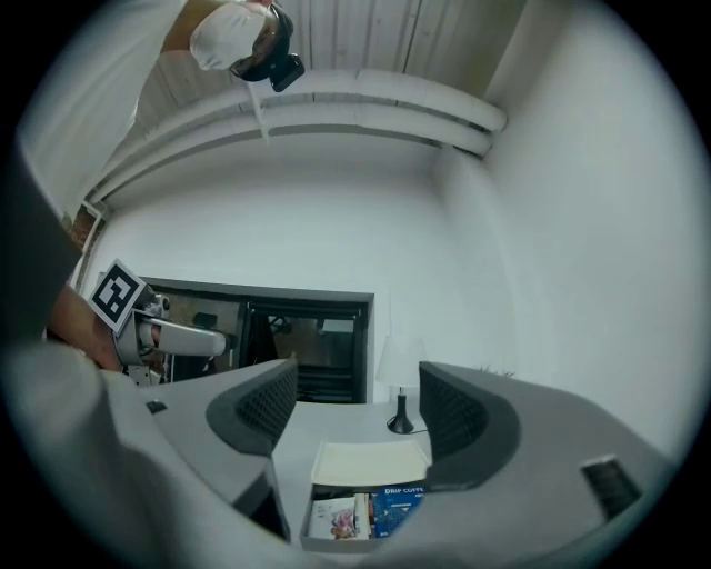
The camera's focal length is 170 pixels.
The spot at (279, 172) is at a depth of 48 in.
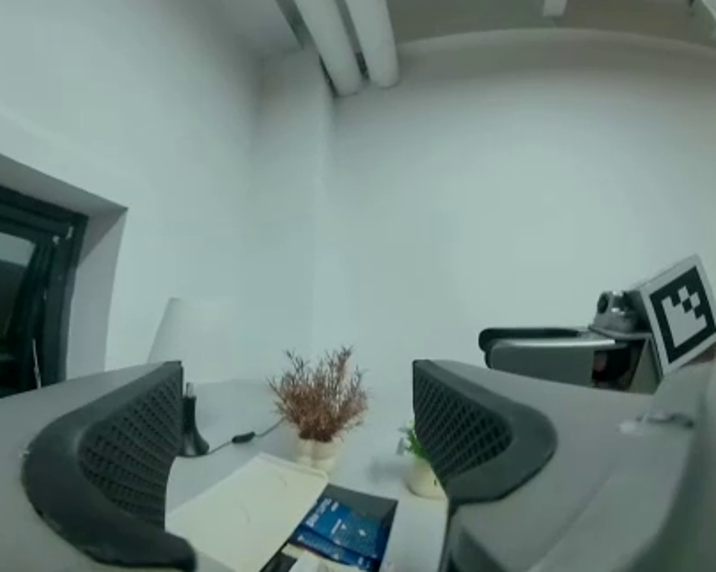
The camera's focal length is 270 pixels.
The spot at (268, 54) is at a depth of 44 in.
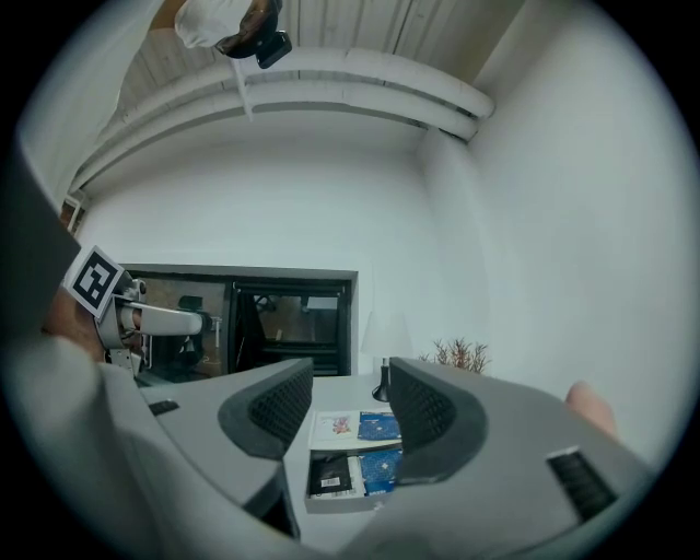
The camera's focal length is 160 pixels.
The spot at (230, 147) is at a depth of 41 in.
